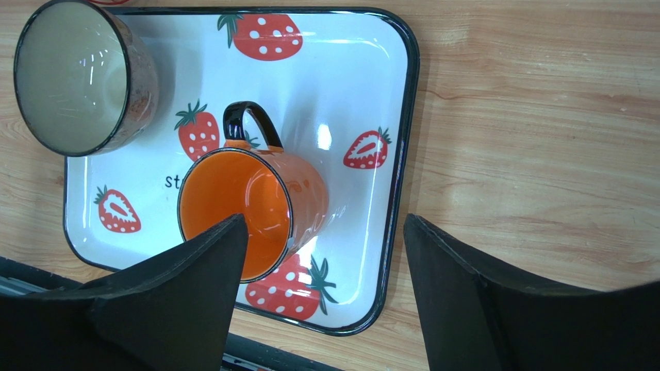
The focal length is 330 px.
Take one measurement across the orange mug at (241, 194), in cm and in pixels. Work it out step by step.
True size ≈ 8.7 cm
Edge pixels: (206, 154), (293, 254)
Size in the image = √((293 - 206)² + (254 - 154)²) = 133 px
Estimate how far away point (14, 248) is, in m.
0.42
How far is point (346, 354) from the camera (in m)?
0.30
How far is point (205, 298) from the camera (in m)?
0.10
